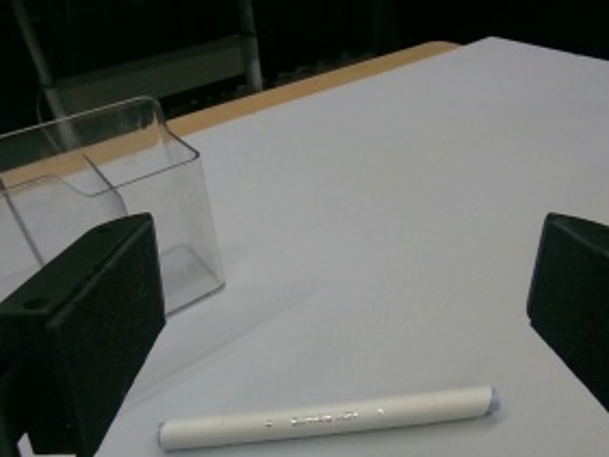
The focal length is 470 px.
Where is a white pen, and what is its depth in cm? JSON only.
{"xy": [467, 403], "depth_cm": 20.5}
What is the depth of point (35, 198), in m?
0.193
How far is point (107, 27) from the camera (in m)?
1.786
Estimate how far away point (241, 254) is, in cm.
31.6
